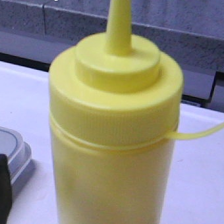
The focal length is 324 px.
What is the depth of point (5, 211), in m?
0.109
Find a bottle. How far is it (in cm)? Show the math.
Position in the image: (115, 155)
Edges: (49, 115), (178, 115)
Size in the image = 178 - 49 = 129 px
Real size ~ 5.7 cm
Depth = focal length * real size / size in the image = 324 * 5.7 / 129 = 14.3 cm
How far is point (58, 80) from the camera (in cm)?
13.3
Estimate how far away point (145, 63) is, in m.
0.130
